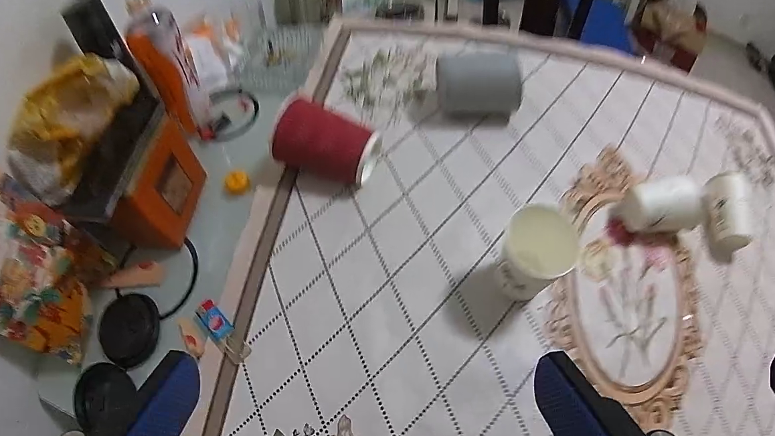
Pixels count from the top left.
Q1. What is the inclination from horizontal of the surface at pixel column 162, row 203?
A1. around 90°

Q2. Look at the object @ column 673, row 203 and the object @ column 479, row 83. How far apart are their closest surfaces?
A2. around 177 millimeters

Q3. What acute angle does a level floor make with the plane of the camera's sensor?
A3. around 31°

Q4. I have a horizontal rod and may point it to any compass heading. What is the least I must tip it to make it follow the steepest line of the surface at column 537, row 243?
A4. around 5°

